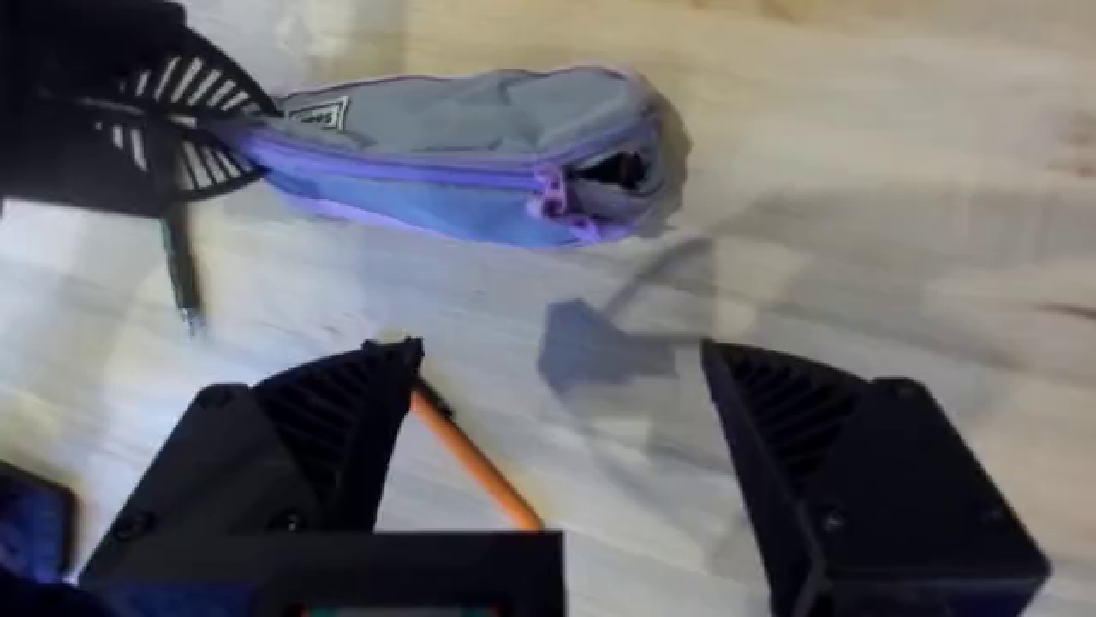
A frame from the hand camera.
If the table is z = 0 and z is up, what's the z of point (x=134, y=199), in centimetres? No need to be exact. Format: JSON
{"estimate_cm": 12}
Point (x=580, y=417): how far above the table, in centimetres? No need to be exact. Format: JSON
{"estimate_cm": 0}
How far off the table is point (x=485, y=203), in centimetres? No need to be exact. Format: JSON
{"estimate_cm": 8}
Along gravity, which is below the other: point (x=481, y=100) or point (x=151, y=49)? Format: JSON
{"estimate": "point (x=481, y=100)"}
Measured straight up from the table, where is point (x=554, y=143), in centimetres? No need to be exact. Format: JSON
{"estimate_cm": 8}
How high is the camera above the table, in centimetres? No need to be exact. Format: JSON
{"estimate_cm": 33}
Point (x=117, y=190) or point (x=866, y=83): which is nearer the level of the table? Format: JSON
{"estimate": "point (x=866, y=83)"}
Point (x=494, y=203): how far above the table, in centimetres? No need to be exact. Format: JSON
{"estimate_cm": 8}
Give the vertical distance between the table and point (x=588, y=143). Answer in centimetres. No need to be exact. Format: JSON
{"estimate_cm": 8}
